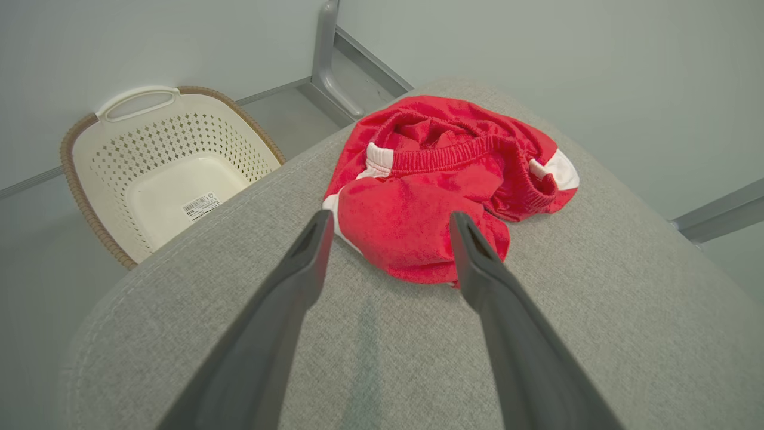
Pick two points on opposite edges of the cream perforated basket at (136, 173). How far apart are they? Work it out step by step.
Real span ≈ 26.5 cm
Edges: (82, 211), (236, 104)
Span in pixels = √((236 − 82)² + (211 − 104)²) = 188 px
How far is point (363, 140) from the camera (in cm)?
24.3
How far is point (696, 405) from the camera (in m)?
0.205
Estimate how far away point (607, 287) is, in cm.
23.9
